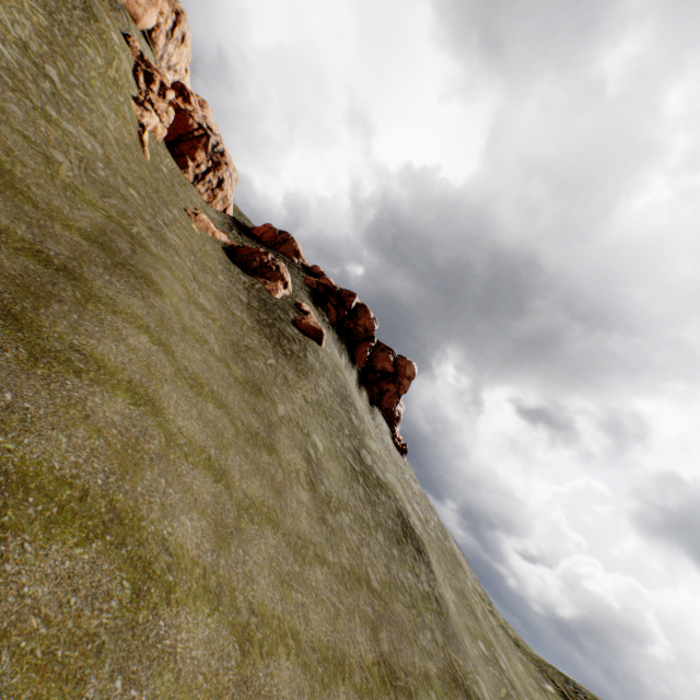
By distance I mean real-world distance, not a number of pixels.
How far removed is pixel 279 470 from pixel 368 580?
6.50 m

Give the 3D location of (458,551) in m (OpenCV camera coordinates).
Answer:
(20.85, 38.67, 67.06)

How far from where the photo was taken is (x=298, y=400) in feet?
65.4

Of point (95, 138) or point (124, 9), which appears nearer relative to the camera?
point (95, 138)

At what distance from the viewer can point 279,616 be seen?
8828mm

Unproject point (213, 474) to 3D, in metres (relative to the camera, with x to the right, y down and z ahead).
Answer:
(-3.66, 3.34, 9.41)

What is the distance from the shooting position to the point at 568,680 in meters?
37.1

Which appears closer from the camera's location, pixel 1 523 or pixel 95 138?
pixel 1 523

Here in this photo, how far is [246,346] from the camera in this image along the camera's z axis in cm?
1856

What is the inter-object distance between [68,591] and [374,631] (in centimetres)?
1222

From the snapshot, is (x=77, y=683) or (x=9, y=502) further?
(x=9, y=502)

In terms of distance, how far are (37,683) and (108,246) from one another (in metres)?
11.9

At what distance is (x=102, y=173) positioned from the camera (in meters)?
16.0

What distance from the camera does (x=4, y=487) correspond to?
4598 mm

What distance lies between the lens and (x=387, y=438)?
1629 inches

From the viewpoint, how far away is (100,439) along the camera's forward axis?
6.30 meters

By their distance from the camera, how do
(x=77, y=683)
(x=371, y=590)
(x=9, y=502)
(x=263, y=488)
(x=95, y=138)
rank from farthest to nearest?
(x=95, y=138), (x=371, y=590), (x=263, y=488), (x=9, y=502), (x=77, y=683)

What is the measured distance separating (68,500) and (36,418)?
55.9 inches

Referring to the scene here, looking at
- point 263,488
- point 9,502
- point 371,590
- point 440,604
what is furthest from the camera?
point 440,604

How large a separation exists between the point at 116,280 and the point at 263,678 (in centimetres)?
1096

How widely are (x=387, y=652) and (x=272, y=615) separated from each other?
7.23 m

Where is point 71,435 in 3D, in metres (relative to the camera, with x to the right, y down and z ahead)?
(-4.64, 1.43, 5.84)

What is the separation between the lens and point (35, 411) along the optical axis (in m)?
5.58
